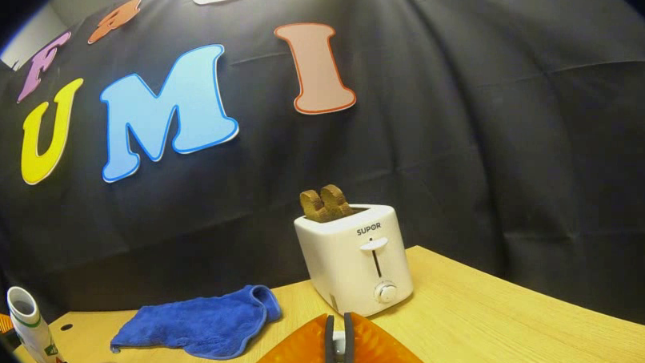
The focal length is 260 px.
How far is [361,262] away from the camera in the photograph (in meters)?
0.30

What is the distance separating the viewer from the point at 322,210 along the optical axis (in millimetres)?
400

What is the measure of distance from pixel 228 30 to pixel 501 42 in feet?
2.13

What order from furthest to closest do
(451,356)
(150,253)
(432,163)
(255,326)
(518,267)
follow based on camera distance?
1. (432,163)
2. (150,253)
3. (518,267)
4. (255,326)
5. (451,356)

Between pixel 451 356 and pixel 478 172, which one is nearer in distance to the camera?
pixel 451 356

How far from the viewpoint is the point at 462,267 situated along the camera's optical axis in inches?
14.94

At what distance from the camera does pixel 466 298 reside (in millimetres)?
279

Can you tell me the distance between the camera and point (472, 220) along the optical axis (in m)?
0.51

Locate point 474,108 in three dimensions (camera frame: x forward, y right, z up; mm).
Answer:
(465, 327, 189)

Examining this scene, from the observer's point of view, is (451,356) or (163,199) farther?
(163,199)

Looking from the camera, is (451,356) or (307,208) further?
(307,208)

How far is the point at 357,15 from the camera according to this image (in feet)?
2.10

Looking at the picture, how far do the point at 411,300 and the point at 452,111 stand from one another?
46.3 centimetres

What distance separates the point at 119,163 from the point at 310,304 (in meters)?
0.53

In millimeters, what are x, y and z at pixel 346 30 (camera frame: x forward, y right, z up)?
(636, 67, 512)

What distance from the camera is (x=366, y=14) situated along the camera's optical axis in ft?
2.07

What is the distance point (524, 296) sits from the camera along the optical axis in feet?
0.72

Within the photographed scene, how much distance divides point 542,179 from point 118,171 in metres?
0.87

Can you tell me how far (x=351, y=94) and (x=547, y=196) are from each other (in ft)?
1.72

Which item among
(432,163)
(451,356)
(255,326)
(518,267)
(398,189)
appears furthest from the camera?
(398,189)

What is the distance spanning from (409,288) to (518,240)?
303 mm

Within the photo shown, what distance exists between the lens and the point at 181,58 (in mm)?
492

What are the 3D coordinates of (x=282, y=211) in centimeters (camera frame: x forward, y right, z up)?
(54.3, -8.8, -7.2)
